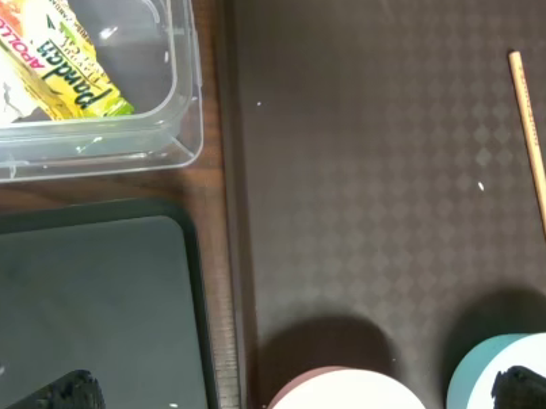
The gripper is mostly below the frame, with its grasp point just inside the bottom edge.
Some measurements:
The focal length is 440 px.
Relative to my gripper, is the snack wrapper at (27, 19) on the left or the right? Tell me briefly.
Going by the photo, left.
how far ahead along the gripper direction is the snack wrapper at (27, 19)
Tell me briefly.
7.8 in along the approach axis.
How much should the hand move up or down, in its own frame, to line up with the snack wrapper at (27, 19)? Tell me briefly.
2.9 in up relative to the gripper axis.
